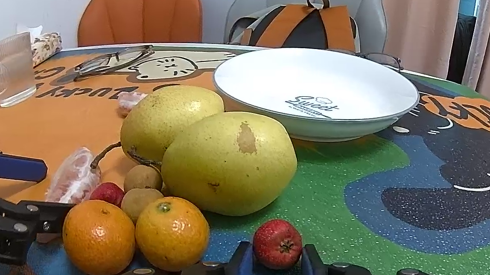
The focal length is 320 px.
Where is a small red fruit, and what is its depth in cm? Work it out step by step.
Pixel: (278, 243)
Edges: (277, 218), (277, 270)
Size in the image = 270 - 218 = 52 px
Physical size ≈ 2.4 cm
Depth = focal length * physical size / size in the image = 320 * 2.4 / 52 = 14.8 cm
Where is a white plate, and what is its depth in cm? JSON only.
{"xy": [397, 93], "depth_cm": 30.6}
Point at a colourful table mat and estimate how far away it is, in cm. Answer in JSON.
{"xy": [354, 191], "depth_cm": 22.1}
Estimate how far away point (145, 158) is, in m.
0.200
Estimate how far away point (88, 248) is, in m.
0.130
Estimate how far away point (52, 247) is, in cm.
16.0
